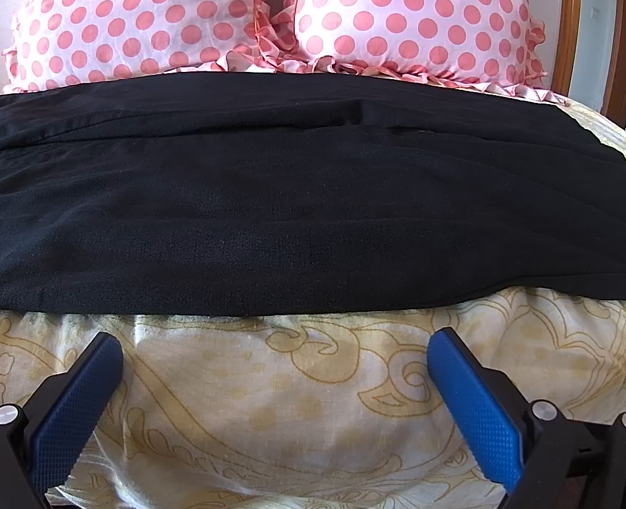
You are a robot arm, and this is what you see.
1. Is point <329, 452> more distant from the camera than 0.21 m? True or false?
false
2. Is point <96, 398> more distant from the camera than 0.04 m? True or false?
true
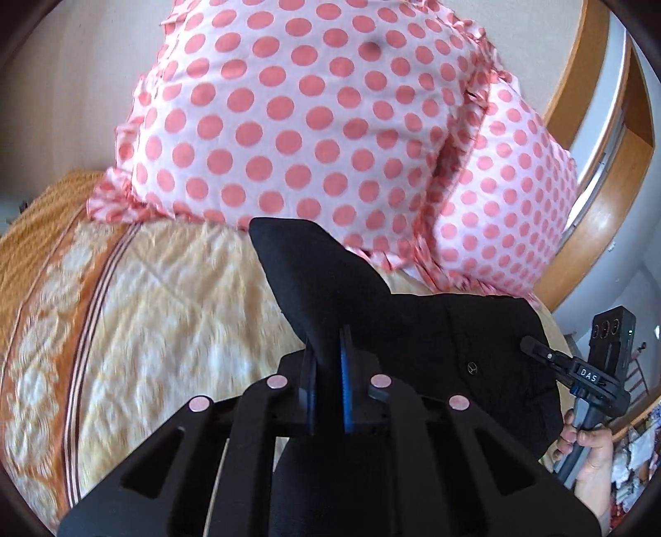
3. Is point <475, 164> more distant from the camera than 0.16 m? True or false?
true
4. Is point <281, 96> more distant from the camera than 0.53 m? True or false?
false
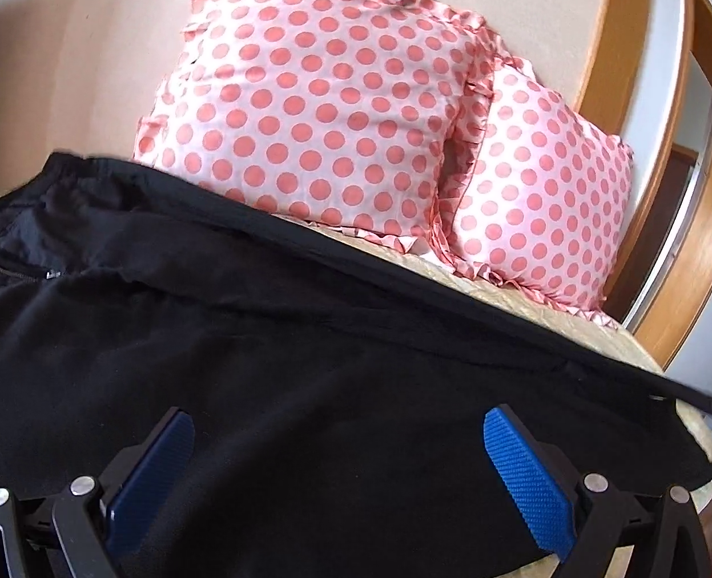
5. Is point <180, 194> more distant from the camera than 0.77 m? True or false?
false
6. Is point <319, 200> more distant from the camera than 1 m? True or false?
false
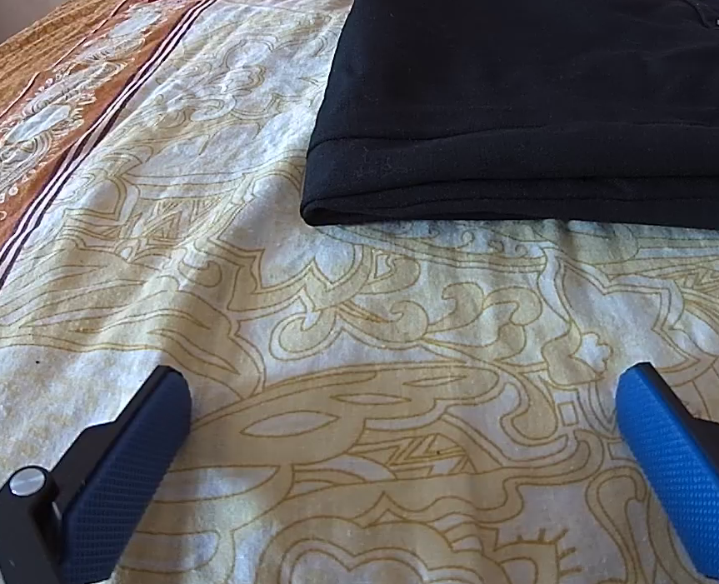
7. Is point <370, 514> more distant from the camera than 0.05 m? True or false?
true
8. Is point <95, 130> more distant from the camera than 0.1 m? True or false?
true
